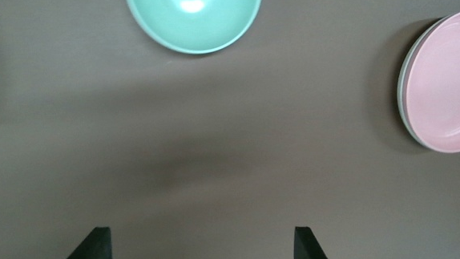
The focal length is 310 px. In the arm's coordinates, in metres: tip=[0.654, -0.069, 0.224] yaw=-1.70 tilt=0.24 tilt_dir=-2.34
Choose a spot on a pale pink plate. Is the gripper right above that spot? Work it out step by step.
Pale pink plate: pixel (438, 73)
Going straight down, the gripper lands at: (178, 125)
Error right in the picture: about 0.368 m
Error up in the picture: about 0.052 m
Picture right, in the arm's axes = (cos(yaw), sin(yaw)) = (cos(-1.70), sin(-1.70)) = (-0.129, -0.992)
Picture up, in the arm's axes = (-sin(yaw), cos(yaw)) = (0.992, -0.129)
Move = error right * picture right + error up * picture up = 0.368 * (-0.129, -0.992) + 0.052 * (0.992, -0.129) = (0.004, -0.372) m
Target = tip + move = (0.654, -0.069) + (0.004, -0.372) = (0.658, -0.441) m
Distance to move = sqrt(0.004^2 + (-0.372)^2) = 0.372 m
Lined up (within 0.02 m)? 0.372 >= 0.02, so no
